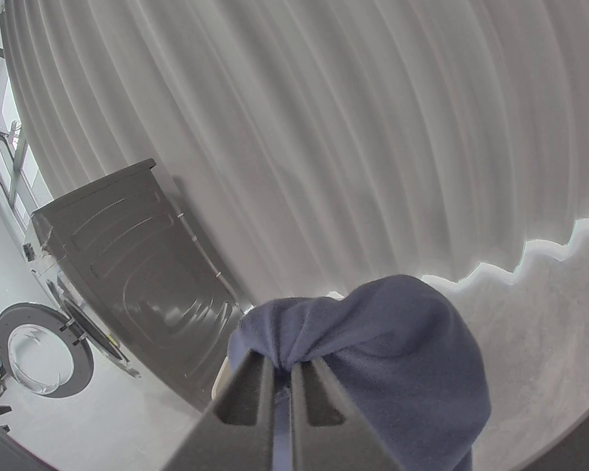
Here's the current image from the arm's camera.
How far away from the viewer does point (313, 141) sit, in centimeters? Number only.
66.0
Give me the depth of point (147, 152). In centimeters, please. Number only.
80.3
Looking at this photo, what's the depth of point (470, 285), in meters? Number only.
0.754
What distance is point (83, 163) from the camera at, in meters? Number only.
0.892
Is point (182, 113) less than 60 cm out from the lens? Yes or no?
No.
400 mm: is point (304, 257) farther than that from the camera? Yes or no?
Yes.
